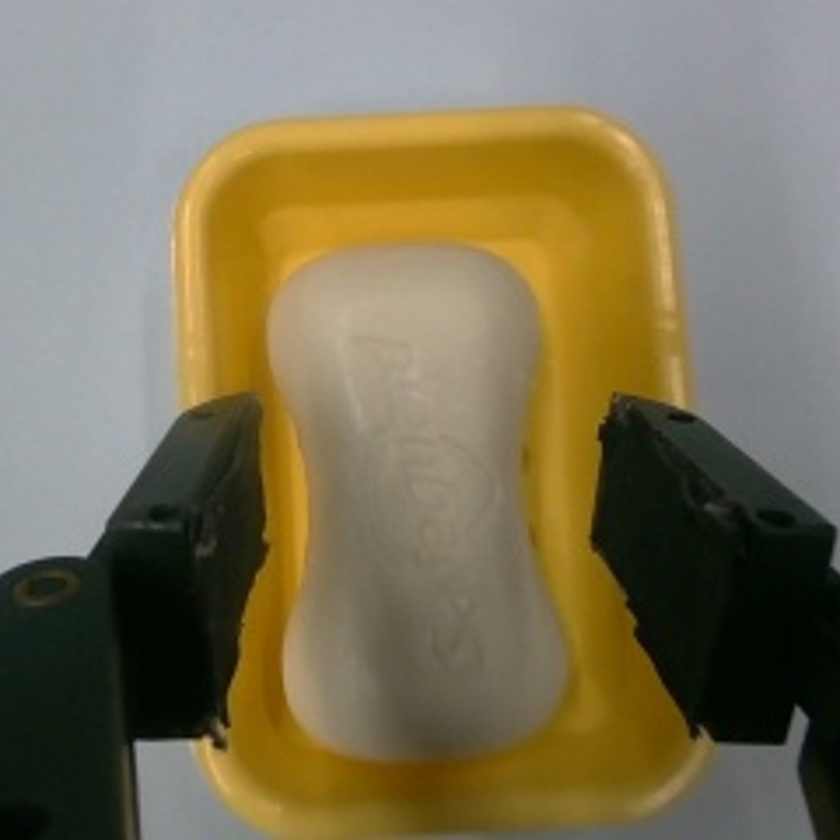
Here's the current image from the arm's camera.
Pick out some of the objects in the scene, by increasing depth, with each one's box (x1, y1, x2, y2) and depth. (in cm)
1. white soap bar: [270, 245, 567, 760], 12.6 cm
2. yellow soap dish: [175, 108, 710, 836], 15.1 cm

